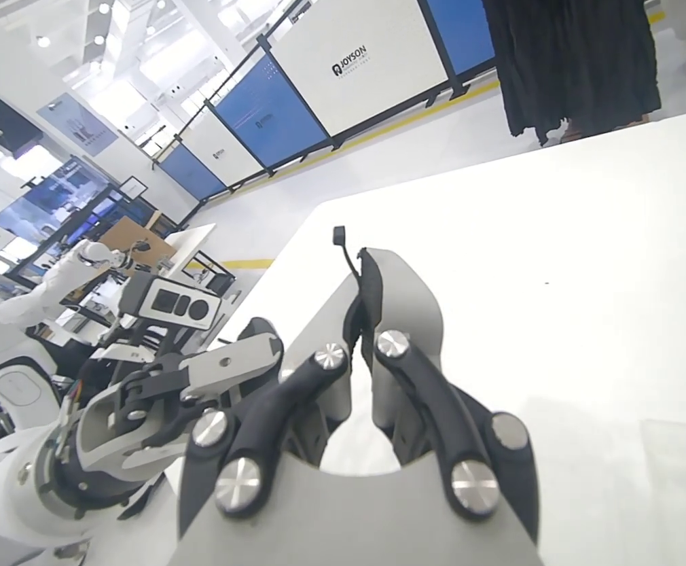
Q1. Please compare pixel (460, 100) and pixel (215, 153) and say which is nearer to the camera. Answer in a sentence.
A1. Out of pixel (460, 100) and pixel (215, 153), closest to the camera is pixel (460, 100).

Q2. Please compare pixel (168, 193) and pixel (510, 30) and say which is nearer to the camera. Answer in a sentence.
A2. Out of pixel (168, 193) and pixel (510, 30), closest to the camera is pixel (510, 30).

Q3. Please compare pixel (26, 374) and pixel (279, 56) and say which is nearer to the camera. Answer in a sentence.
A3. Out of pixel (26, 374) and pixel (279, 56), closest to the camera is pixel (26, 374).

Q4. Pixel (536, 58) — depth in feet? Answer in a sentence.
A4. The camera is separated from pixel (536, 58) by 3.1 ft.

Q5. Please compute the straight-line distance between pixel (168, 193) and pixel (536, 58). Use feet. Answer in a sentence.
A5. The straight-line distance between pixel (168, 193) and pixel (536, 58) is 16.4 ft.

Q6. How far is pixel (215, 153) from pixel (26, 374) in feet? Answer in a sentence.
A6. A string stretched from pixel (215, 153) to pixel (26, 374) would measure 10.7 ft.

